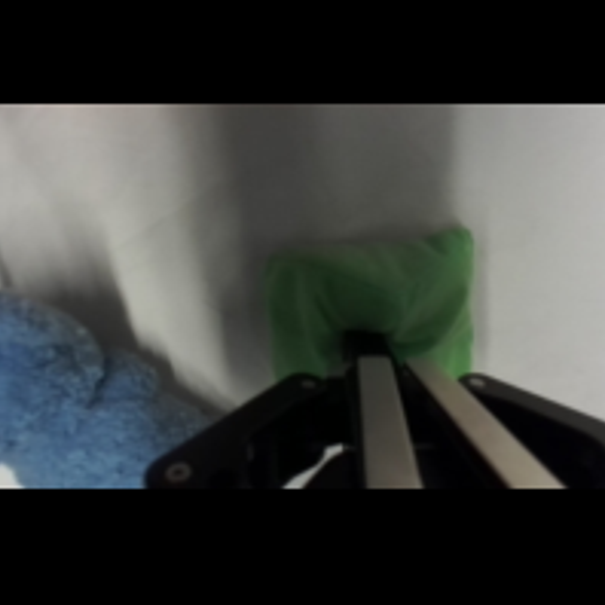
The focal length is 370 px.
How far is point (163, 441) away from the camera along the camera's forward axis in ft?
0.49

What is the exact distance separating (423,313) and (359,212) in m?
0.05

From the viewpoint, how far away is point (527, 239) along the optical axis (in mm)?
181

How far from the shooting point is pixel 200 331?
177mm

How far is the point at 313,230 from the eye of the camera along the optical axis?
0.17 meters

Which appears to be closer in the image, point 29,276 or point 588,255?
point 29,276

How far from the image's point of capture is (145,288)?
6.66 inches

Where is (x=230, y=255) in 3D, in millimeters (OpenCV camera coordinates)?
(-33, -22, 169)

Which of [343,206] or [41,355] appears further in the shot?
[343,206]

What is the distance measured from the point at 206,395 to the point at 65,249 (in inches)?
3.70

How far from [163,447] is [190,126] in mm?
133

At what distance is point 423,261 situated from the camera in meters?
0.16

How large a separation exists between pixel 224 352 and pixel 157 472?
0.341 ft

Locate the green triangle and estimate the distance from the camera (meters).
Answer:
(386, 294), 0.142 meters

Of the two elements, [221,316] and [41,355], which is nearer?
[41,355]

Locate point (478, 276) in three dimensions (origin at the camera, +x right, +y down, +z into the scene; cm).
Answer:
(8.6, -1.3, 18.3)

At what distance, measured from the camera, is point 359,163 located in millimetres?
164

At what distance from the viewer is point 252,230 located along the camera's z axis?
0.17 metres
